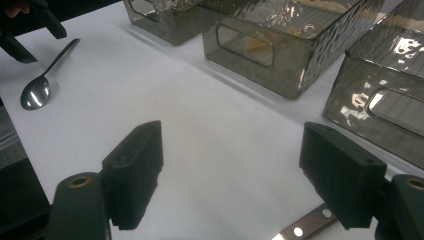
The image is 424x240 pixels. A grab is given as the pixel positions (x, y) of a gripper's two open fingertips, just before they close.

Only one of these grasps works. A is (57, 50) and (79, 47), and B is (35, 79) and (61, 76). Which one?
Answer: B

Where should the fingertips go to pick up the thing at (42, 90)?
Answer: [[24, 85], [65, 86]]

